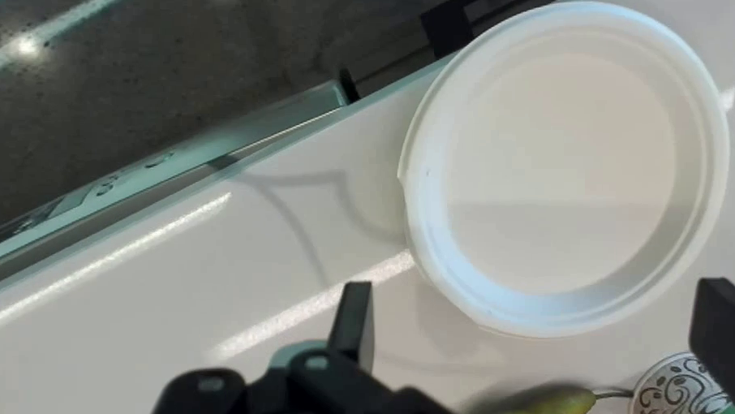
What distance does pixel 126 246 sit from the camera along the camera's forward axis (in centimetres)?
39.3

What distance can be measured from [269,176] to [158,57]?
2.977 feet

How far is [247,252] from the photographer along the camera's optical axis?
0.399 m

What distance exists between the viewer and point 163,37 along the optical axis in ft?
3.874

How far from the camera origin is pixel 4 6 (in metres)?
1.139

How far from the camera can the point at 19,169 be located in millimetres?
1217

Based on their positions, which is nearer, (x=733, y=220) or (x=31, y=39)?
(x=733, y=220)

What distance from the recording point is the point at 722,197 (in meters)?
0.381

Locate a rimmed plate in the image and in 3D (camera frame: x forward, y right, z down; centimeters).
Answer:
(563, 179), at (39.1, 13.2, -1.8)

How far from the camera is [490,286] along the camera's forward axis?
0.408 metres

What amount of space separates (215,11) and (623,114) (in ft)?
3.177

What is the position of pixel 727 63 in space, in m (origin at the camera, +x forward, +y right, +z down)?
(0.372, 0.235, -0.094)

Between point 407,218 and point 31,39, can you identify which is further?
point 31,39

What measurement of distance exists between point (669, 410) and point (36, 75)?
46.84 inches

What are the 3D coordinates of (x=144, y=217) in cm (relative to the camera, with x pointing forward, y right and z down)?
(39.5, -14.1, 0.7)

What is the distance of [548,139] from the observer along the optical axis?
383 millimetres

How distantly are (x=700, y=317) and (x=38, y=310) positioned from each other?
1.251 ft

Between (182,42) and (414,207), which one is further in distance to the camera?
(182,42)
